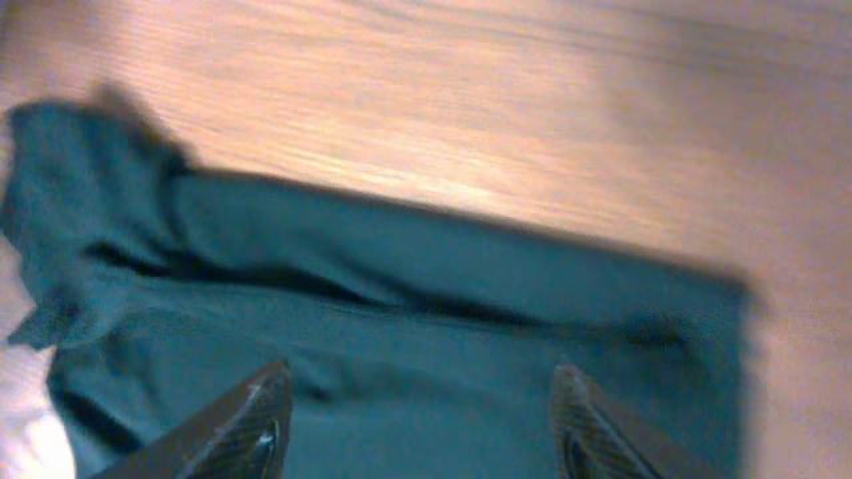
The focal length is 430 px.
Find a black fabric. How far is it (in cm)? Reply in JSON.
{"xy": [203, 274], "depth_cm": 33.1}
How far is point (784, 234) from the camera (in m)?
0.270
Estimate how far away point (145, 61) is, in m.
0.367
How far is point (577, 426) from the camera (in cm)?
8.1
